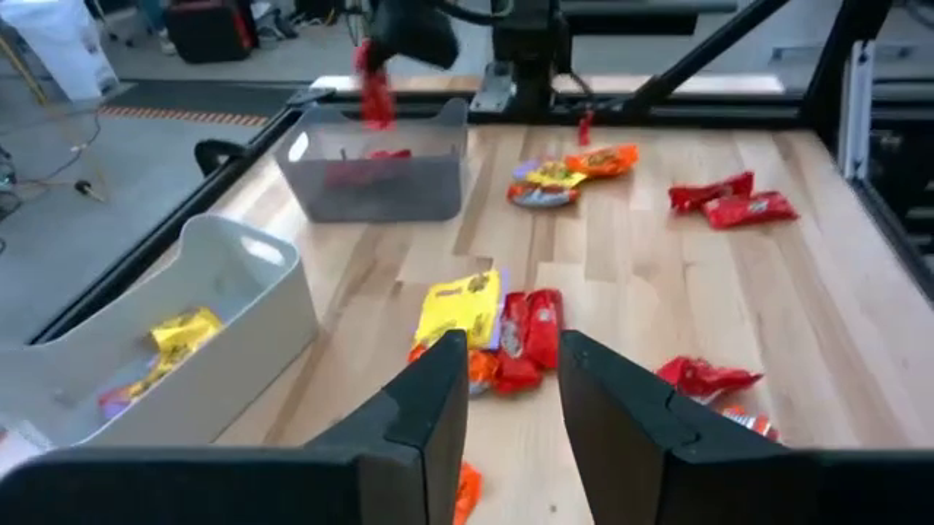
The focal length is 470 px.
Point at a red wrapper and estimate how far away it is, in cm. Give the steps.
Location: (689, 197)
Edge pixels: (671, 201), (752, 184)
Apparent size = √((752 - 671)² + (201 - 184)²) = 83 px
True size ≈ 8.6 cm
Distance from the camera = focal length · true size / apparent size = 470 · 8.6 / 83 = 48.7 cm
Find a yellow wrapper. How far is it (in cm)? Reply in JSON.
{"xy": [461, 304], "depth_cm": 39.2}
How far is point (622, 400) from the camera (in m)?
0.072
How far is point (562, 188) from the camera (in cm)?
51.5
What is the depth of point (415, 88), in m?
0.772
